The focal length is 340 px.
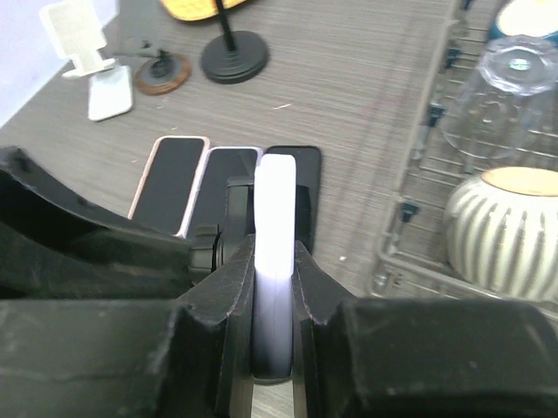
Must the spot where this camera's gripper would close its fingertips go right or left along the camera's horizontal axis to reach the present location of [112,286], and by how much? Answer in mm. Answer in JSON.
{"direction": "left", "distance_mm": 70}

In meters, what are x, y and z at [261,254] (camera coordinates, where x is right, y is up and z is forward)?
(-0.006, -0.014, 0.105)

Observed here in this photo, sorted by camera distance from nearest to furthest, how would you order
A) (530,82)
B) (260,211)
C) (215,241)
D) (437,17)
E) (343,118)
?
1. (260,211)
2. (215,241)
3. (530,82)
4. (343,118)
5. (437,17)

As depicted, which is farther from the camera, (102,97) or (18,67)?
(18,67)

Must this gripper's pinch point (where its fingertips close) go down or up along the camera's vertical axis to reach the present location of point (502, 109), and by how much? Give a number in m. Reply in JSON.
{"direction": "up", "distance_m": 0.106}

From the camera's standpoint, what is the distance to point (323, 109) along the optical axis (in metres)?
0.467

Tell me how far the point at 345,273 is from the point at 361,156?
0.151 meters

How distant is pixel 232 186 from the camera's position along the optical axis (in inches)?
6.37

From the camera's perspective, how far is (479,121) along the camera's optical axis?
321 mm

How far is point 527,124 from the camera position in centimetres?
31.3

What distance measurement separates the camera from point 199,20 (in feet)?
2.010

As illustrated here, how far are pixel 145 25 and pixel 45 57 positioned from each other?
0.982ft

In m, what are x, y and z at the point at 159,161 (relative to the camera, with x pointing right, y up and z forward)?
(-0.157, 0.062, 0.446)

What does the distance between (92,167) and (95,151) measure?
0.095ft

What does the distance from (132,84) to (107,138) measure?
0.112 meters

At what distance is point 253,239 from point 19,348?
11.5 cm

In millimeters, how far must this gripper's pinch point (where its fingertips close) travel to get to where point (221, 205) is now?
260

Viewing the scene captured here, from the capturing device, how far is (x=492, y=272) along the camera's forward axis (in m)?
0.234

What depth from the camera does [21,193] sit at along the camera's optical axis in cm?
15.0

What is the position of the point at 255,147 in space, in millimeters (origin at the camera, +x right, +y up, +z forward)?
(-31, 78, 437)

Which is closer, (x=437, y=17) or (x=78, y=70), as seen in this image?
(x=78, y=70)

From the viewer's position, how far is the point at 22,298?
0.126m

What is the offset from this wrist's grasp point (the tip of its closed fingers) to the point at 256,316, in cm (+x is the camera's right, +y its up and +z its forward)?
(-0.4, -1.5, -4.6)

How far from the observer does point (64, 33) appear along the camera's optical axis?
472 millimetres

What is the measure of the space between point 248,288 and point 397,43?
0.531 m

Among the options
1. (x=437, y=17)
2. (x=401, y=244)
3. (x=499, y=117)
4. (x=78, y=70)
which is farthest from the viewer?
(x=437, y=17)
